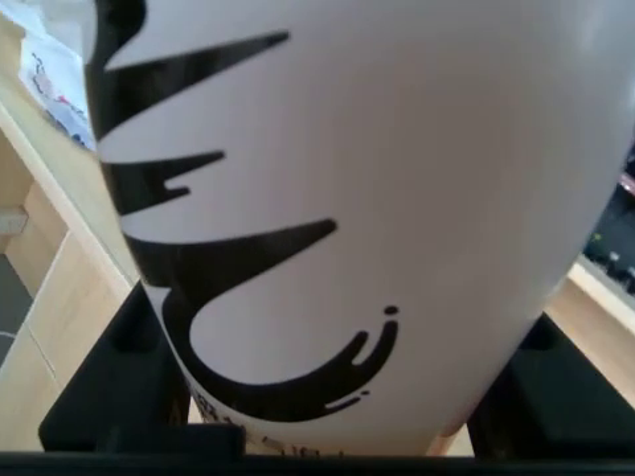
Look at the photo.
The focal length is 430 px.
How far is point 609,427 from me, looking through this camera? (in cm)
Looks like 7.0 centimetres.

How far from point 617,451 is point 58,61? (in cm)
About 43.3 centimetres.

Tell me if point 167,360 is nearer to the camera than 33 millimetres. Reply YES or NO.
NO

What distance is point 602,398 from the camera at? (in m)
Roughly 0.075 metres from the viewpoint.

